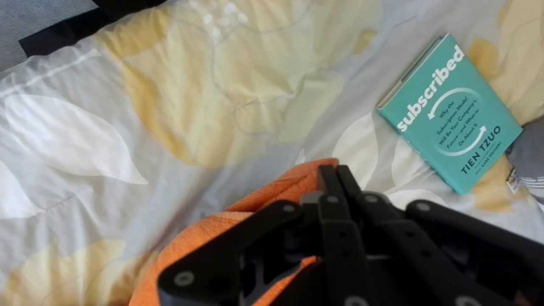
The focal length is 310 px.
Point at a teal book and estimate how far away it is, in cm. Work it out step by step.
Location: (443, 107)
Endpoints: (416, 150), (486, 82)
Size in pixels = √((486 − 416)² + (150 − 82)²) = 98 px
Actual size ≈ 16.3 cm
Depth = focal length × actual size ÷ size in pixels = 310 × 16.3 ÷ 98 = 51.6 cm
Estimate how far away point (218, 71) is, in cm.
44.6
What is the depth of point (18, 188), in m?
0.42
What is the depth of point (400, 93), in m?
0.49
